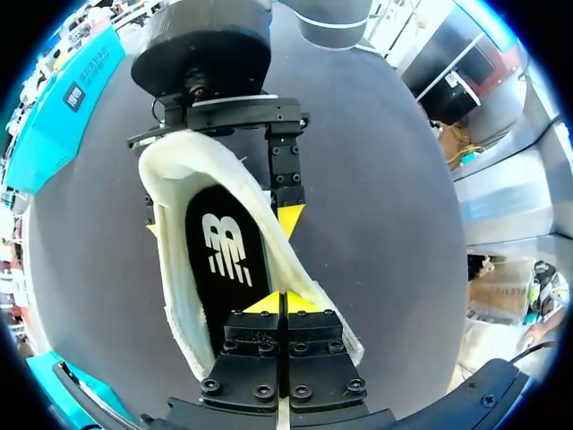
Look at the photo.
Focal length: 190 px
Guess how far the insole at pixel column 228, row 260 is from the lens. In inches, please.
5.5
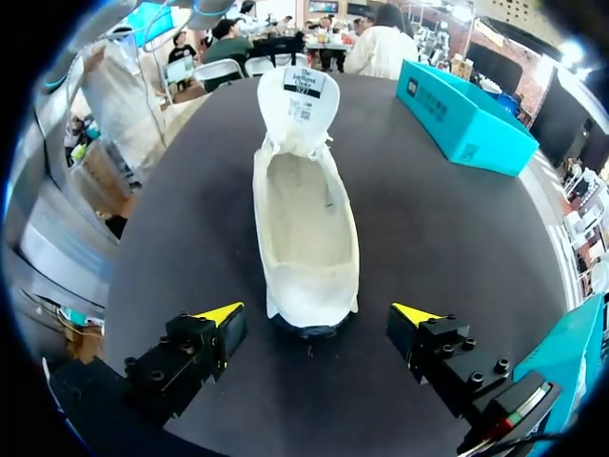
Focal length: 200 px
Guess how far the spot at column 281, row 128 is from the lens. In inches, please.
6.5
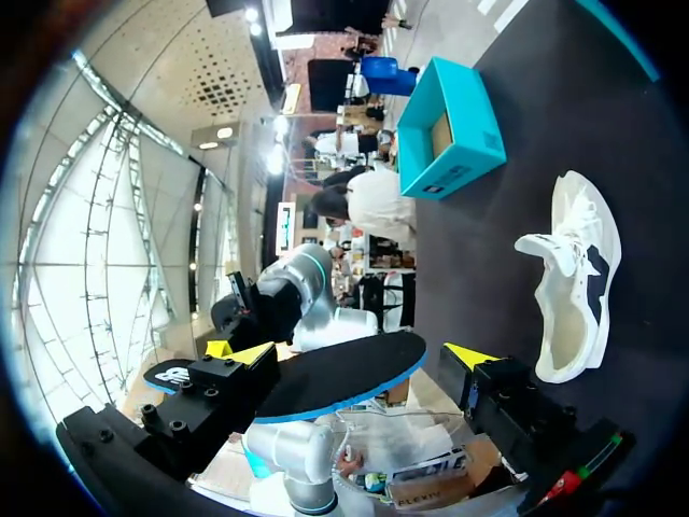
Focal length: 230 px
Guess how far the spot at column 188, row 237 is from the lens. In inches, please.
180.4
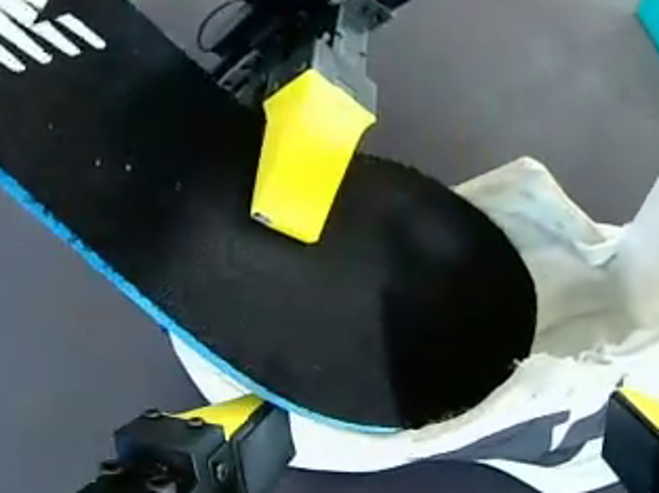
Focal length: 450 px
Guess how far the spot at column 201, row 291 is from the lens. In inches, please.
3.7
